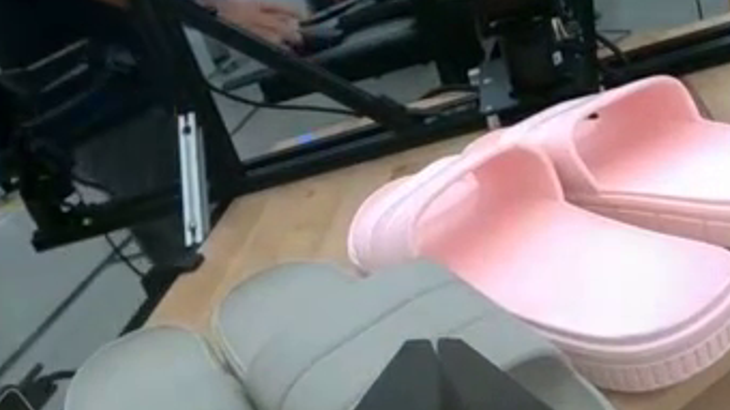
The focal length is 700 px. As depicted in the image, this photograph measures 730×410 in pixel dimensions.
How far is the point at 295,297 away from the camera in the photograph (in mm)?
358

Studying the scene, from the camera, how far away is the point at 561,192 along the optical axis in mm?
360

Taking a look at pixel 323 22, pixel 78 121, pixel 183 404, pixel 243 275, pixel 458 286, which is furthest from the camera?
pixel 323 22

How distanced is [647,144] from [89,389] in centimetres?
31.4

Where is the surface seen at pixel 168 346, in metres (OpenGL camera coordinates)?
(-0.098, -0.071, -0.346)

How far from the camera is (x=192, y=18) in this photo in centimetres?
73.5

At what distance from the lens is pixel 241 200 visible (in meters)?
0.800

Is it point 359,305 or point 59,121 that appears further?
point 59,121

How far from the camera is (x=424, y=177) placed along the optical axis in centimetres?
40.1

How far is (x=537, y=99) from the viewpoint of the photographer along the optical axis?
70.5 centimetres

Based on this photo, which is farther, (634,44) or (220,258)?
(634,44)

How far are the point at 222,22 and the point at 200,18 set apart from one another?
0.074 feet

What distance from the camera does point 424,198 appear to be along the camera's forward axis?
1.148 ft

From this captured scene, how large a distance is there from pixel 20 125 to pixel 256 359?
0.702m

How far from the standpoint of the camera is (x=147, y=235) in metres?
0.804

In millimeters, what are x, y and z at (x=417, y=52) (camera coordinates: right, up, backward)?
(83, 237, -1107)

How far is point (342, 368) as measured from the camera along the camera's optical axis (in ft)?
0.769

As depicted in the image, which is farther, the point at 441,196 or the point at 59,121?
the point at 59,121

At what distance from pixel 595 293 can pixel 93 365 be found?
24.9cm

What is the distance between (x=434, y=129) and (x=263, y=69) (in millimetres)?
230

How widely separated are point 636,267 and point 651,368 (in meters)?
0.053

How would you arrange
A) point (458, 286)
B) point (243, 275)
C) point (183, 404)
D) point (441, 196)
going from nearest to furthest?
point (183, 404), point (458, 286), point (441, 196), point (243, 275)

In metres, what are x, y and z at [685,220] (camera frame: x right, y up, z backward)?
(0.151, -0.007, -0.325)
